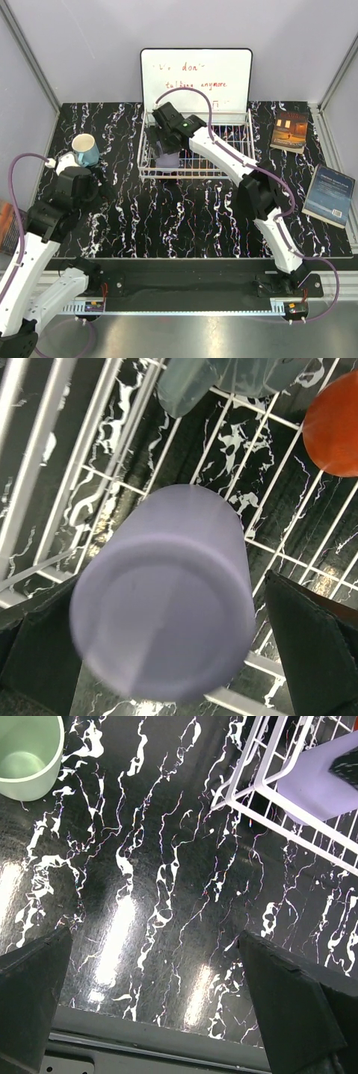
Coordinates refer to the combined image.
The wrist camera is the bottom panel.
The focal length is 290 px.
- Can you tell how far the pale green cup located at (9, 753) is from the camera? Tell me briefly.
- Somewhere near 28.5 centimetres.
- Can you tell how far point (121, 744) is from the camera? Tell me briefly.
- Somewhere near 32.9 centimetres.
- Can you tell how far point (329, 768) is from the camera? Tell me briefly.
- Somewhere near 29.4 centimetres.
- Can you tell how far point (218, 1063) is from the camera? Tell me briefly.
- Somewhere near 40.9 centimetres.
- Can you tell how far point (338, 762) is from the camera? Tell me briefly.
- Somewhere near 27.4 centimetres.
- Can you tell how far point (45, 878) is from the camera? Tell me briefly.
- Somewhere near 30.7 centimetres.
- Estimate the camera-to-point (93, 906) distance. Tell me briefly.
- Somewhere near 32.8 centimetres.
